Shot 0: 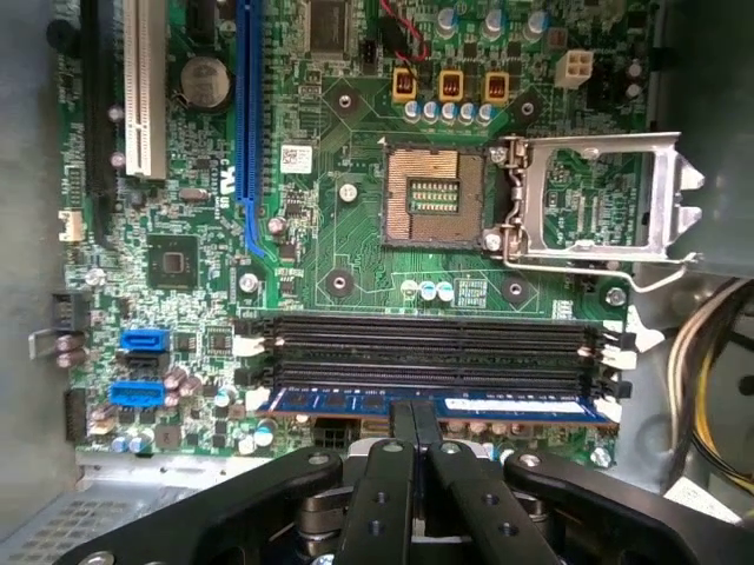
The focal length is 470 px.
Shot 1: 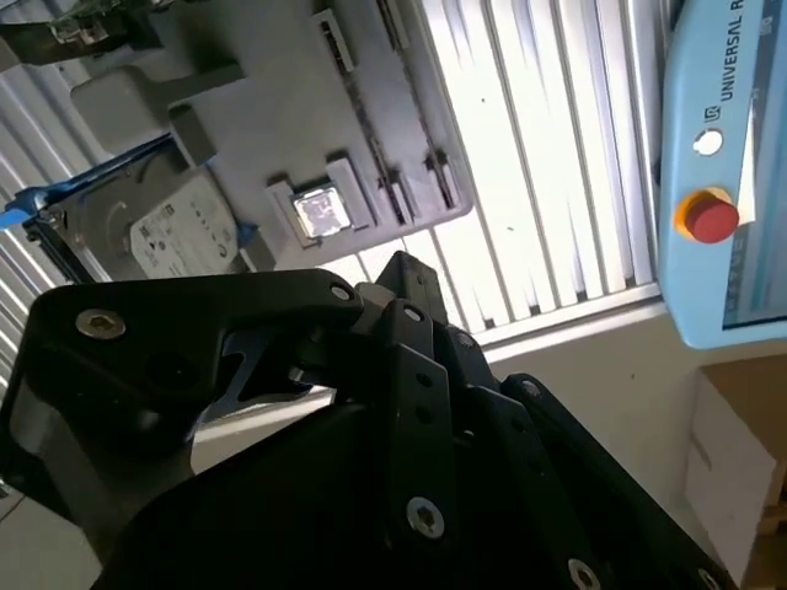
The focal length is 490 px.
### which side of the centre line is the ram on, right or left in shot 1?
left

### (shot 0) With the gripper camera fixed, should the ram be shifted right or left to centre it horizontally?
left

